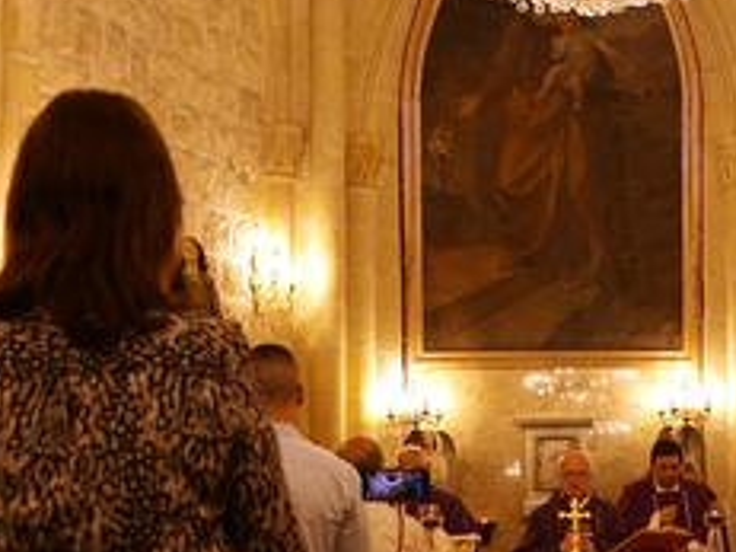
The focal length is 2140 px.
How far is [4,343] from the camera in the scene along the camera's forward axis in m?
3.37

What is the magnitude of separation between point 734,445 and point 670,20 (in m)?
3.57

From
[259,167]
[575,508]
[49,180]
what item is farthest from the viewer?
[259,167]

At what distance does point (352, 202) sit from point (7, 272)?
13.9m

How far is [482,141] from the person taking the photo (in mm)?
17685

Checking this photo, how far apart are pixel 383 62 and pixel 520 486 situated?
3.61 m

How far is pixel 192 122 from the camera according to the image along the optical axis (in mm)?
15428

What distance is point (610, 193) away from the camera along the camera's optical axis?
1757 centimetres

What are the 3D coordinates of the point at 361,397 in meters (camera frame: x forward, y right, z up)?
(17.08, -0.05, -0.96)

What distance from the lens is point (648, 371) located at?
17.2 metres

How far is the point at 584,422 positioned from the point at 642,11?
346 cm

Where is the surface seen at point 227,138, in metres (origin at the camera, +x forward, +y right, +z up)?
(16.07, -1.02, 1.01)

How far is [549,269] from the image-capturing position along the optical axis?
17504 millimetres

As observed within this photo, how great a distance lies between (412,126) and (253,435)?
14297 mm

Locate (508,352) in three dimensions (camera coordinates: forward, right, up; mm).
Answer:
(17310, 1130, -617)

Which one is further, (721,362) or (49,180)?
(721,362)

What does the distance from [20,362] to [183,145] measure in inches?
471

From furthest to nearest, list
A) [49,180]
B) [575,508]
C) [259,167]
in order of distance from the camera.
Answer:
[259,167] > [575,508] > [49,180]

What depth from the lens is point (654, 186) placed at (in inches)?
690

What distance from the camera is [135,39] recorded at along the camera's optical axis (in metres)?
14.3

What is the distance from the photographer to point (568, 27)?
17675 millimetres

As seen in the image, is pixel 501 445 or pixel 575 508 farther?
pixel 501 445

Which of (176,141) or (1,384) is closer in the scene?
(1,384)
